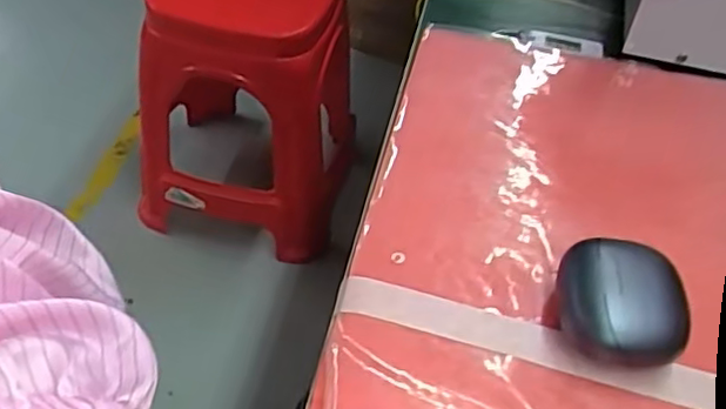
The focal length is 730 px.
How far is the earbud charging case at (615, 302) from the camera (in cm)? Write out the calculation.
Opposite edges: (557, 303), (688, 303)
Real span: about 5.4 cm
Span in the image = 688 - 557 = 131 px
Distance from the camera = focal length * real span / span in the image = 730 * 5.4 / 131 = 30.1 cm
